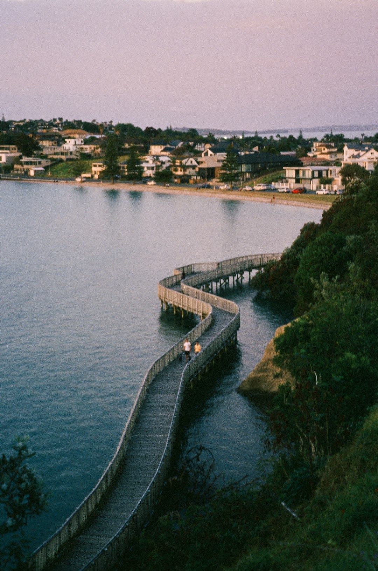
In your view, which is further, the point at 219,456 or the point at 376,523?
the point at 219,456

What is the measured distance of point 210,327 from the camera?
4331 centimetres

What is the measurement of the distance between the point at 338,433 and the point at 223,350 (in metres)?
18.4

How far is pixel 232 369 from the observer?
40.2m

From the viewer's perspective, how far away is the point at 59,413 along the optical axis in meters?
33.5

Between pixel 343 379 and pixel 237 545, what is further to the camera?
pixel 343 379

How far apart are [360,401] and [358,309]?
21.3ft

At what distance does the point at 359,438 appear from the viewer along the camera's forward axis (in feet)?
73.3

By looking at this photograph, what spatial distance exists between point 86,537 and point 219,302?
93.0ft

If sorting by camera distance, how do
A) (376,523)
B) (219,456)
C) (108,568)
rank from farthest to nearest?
(219,456) > (108,568) > (376,523)

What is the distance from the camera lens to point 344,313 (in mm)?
31000

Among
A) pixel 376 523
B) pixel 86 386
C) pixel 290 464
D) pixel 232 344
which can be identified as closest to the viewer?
pixel 376 523

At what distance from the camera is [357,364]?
2725 centimetres

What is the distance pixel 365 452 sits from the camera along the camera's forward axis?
2091 centimetres

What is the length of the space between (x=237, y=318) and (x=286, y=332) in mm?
11454

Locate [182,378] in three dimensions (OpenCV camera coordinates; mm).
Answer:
(-318, 4811, 33844)

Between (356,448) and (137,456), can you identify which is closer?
(356,448)

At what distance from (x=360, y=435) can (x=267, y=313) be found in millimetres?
30377

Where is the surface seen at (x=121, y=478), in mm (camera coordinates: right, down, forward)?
(-2529, 7265, 24625)

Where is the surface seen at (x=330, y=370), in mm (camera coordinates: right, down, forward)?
(6117, 3651, 28125)

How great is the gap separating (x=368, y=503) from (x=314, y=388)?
9.46 metres

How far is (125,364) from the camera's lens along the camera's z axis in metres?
40.6

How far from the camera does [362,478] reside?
1897 cm
